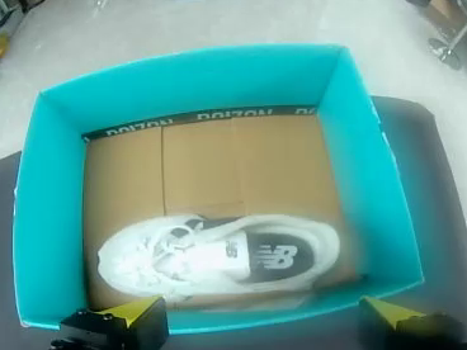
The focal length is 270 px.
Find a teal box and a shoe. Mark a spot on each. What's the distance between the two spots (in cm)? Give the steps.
Teal box: at (312, 76), depth ≈ 33.6 cm
Shoe: at (177, 258), depth ≈ 25.6 cm
Gap across the image ≈ 27.6 cm
Depth gap = 33.6 − 25.6 = 8.0 cm
Distance = √(gap across the image² + depth gap²) = √(27.6² + 8.0²) = 28.7 cm
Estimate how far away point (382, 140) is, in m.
0.254
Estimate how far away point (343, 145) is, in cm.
35.2
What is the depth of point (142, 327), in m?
0.082
